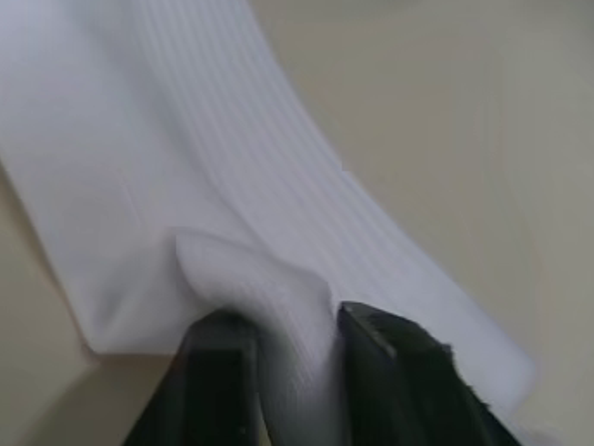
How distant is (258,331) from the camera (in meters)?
0.083

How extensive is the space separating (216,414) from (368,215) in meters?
0.071

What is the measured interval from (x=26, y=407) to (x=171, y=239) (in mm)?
33

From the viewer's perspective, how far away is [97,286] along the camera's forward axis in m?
0.095

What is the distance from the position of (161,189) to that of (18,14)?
3.9 centimetres

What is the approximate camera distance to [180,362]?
0.239 feet

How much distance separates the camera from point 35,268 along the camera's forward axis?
10.8cm

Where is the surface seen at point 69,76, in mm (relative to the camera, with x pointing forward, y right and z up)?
(111, -38, 24)

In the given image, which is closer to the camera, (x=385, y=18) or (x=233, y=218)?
(x=233, y=218)

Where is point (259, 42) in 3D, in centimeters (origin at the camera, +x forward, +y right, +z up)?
(14.9, -0.8, 3.9)

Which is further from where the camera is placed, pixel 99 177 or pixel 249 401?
pixel 99 177

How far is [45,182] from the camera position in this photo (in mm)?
99

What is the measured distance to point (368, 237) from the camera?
0.129 metres

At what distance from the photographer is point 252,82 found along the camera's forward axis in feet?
0.464

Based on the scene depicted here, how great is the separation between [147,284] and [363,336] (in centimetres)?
3.4

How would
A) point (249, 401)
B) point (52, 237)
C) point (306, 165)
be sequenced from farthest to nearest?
point (306, 165)
point (52, 237)
point (249, 401)

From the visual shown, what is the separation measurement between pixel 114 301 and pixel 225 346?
0.027 meters

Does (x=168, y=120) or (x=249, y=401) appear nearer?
(x=249, y=401)

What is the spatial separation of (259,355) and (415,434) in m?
0.025

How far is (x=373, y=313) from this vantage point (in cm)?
8.5

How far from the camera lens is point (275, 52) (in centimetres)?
15.3

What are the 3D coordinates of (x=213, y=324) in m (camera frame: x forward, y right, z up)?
(0.079, -0.010, -0.012)

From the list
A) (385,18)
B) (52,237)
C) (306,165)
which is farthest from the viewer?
(385,18)
